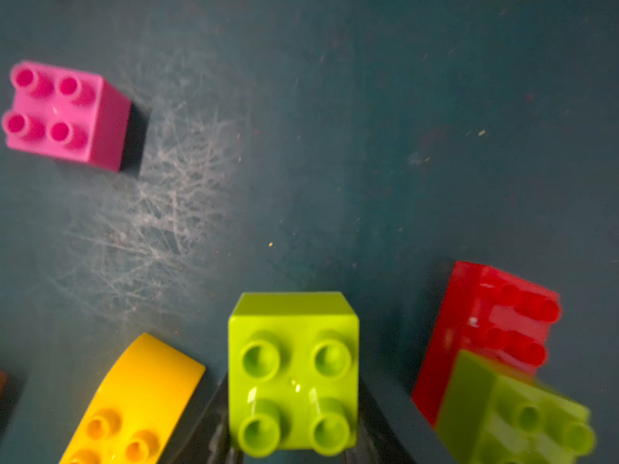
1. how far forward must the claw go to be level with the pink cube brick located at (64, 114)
4.6 cm
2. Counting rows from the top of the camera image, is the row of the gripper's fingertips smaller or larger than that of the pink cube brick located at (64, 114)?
larger
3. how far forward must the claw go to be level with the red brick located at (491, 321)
1.4 cm
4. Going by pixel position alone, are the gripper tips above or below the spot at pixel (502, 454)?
above
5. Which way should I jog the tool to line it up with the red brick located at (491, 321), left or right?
right
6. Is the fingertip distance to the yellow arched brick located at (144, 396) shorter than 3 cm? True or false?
false
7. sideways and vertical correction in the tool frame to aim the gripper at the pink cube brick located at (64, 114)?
8.7 cm to the left / 7.9 cm up
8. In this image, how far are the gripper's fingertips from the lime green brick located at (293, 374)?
3.4 cm
